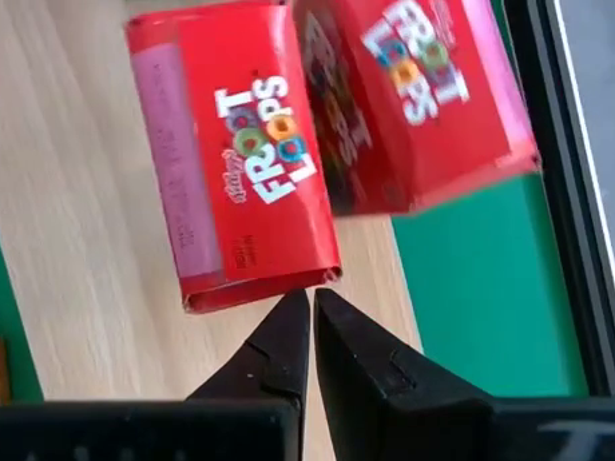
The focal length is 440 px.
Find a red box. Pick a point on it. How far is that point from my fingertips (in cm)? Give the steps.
Where the fingertips would meet: at (320, 316), depth ≈ 10.9 cm
Red box: at (215, 54), depth ≈ 10.2 cm
Forward = object depth - fingertip depth = 10.2 - 10.9 = -0.7 cm
Right of the fingertips ≈ -2.5 cm
Down from the fingertips ≈ -6.2 cm
Straight-line distance = √(forward² + right² + down²) = √((-0.7)² + (-2.5)² + (-6.2)²) = 6.7 cm
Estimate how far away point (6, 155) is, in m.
0.210
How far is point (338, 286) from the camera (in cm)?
23.3
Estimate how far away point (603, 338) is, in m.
0.294
